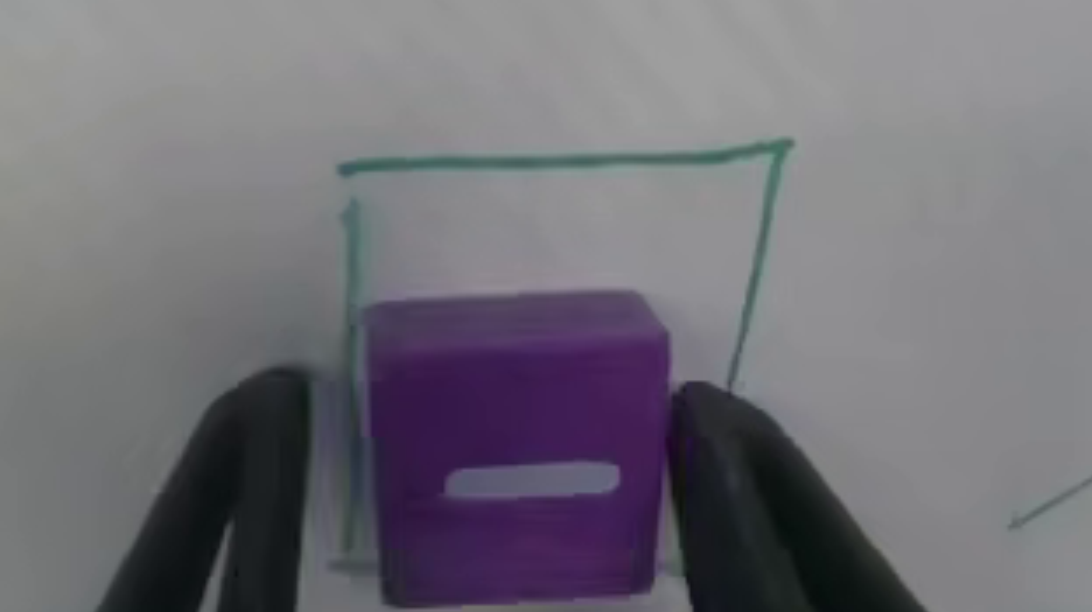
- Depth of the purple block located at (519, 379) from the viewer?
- 127 millimeters.
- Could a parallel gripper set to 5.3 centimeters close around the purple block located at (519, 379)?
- Yes.
